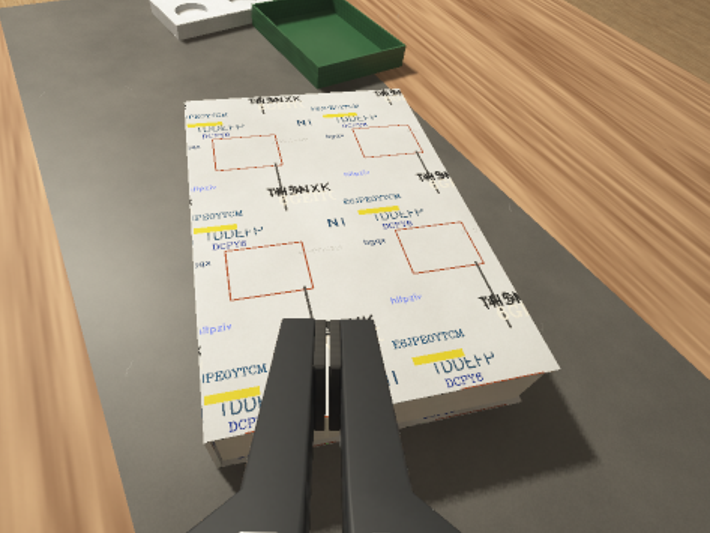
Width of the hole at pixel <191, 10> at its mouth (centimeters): 2.7
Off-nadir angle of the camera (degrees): 38
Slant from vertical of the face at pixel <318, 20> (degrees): 89
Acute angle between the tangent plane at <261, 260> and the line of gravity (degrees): 90
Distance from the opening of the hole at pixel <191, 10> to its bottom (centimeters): 0.4
